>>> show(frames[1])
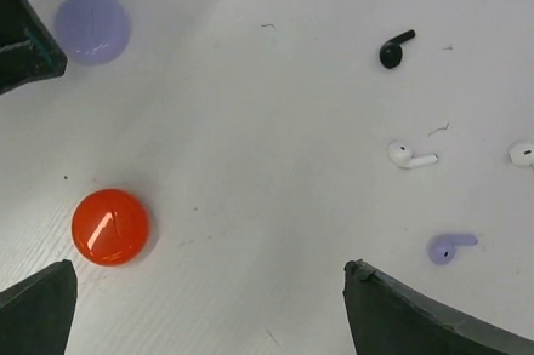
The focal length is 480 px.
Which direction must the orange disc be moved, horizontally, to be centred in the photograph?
right
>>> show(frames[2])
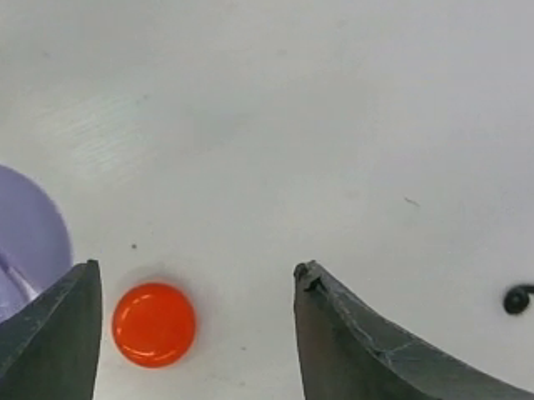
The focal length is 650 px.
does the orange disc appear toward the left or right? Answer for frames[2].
left
